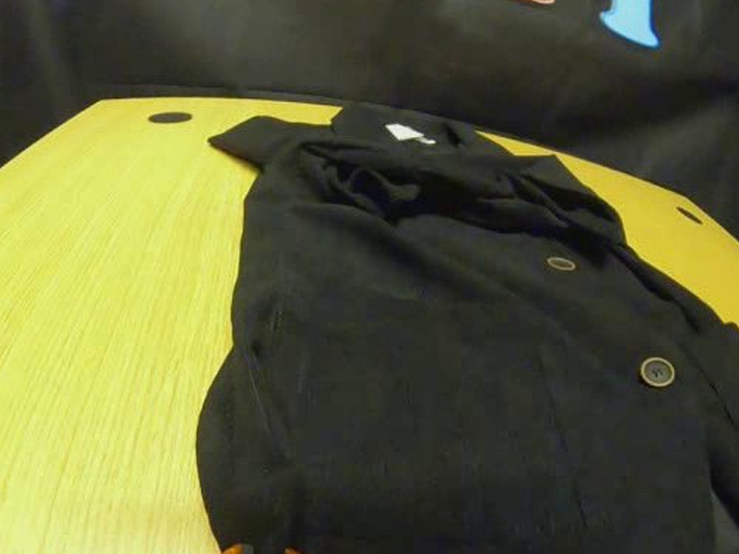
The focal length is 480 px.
Q: Compare the spot at (519,316) with the spot at (590,244): which one is closer to the camera?
A: the spot at (519,316)
Q: Distance of the spot at (359,331) from the lens?
A: 21.6 cm
Q: Which one is more in the foreground, the spot at (377,290) or the spot at (300,383)?
A: the spot at (300,383)
Q: Depth estimate for the spot at (9,513), please.
A: 10.2 cm
Q: Guess how far the spot at (464,343) is from the lens.
A: 22.4 cm
Q: I need the actual distance from the spot at (464,343) to the spot at (9,513), not the on-screen one.
A: 21.1 cm
